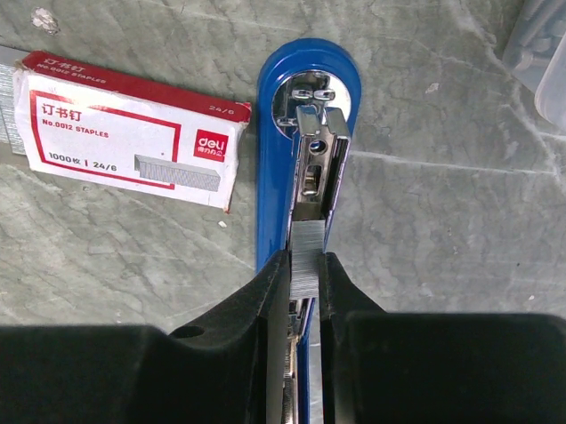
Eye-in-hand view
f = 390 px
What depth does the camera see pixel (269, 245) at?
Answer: ~18.4 centimeters
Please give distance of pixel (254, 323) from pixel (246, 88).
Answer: ~9.1 centimeters
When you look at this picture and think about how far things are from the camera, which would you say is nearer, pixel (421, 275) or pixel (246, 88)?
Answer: pixel (246, 88)
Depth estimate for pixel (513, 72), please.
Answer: ~13.1 centimeters
